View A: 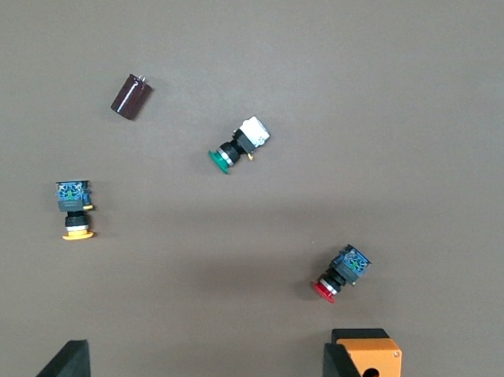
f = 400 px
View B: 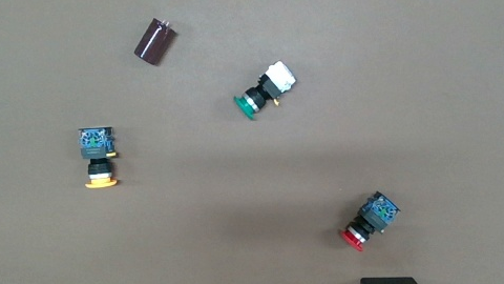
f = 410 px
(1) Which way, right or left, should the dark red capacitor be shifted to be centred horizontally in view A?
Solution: right
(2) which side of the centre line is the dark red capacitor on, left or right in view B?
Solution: left
